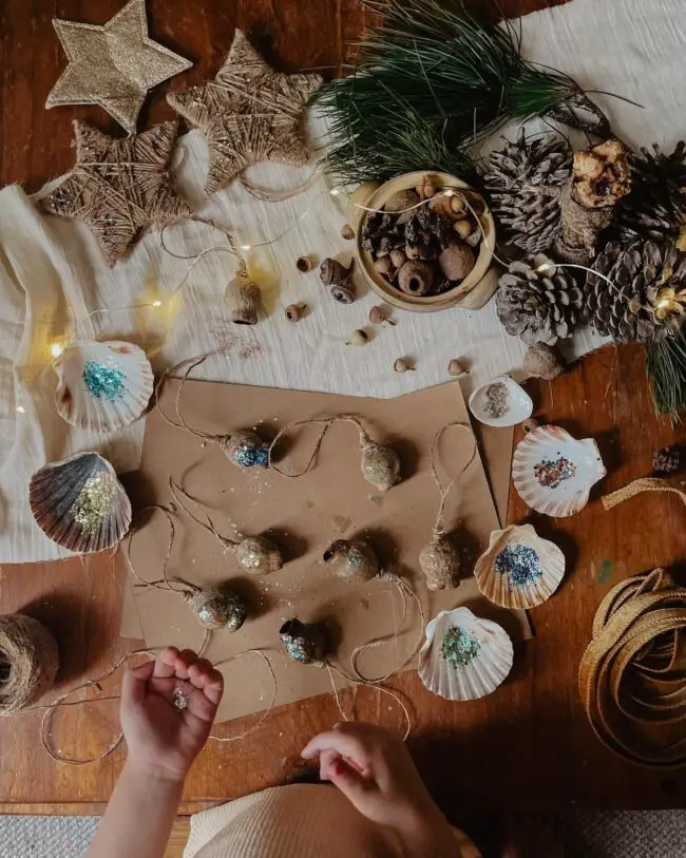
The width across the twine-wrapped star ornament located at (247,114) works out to 4.7 inches.
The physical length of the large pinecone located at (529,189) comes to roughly 3.8 inches.
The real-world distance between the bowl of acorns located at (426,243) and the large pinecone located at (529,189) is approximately 3.5 inches.
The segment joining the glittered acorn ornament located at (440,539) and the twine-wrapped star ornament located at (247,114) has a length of 15.6 inches.
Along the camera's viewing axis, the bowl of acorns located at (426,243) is 33.1 inches out.
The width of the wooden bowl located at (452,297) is 4.4 inches.
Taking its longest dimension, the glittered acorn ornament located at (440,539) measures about 5.3 inches.
